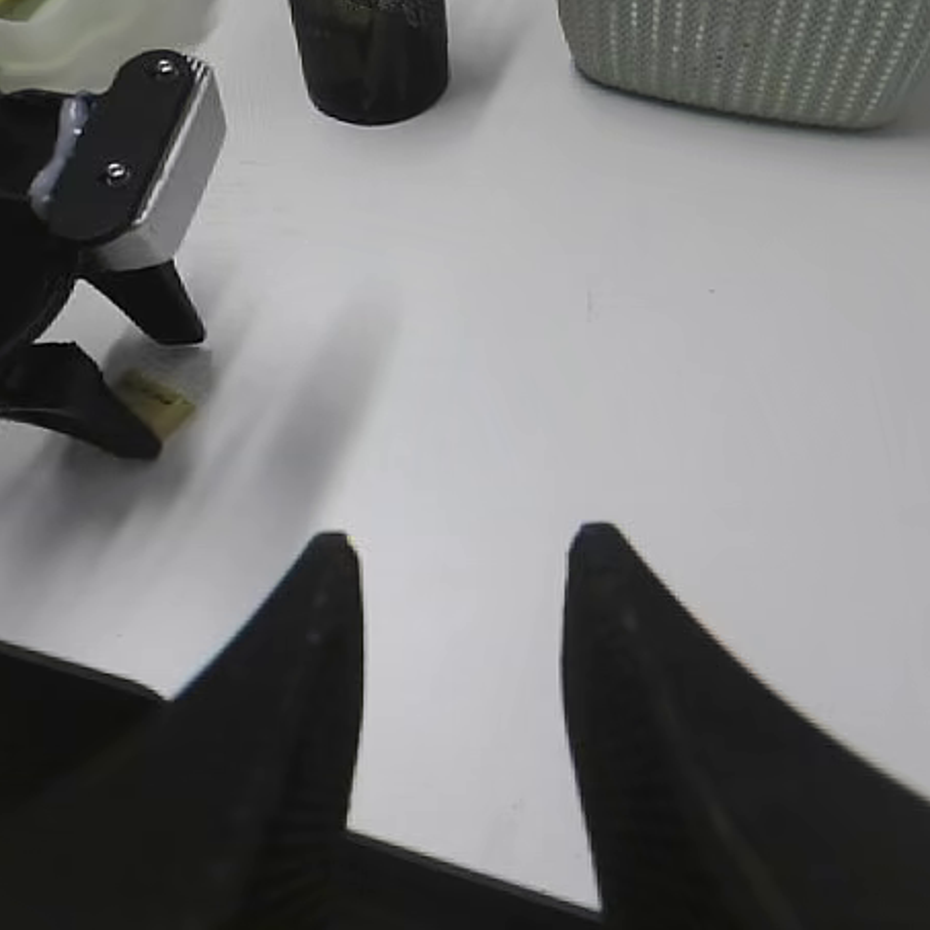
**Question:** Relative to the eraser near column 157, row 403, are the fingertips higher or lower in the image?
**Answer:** In the image, the fingertips appear lower than the eraser near column 157, row 403.

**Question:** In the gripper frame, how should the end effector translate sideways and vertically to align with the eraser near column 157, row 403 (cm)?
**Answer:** It's 12 cm left and 10 cm down.

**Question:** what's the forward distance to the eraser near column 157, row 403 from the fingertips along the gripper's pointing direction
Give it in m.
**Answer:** About 0.27 m.

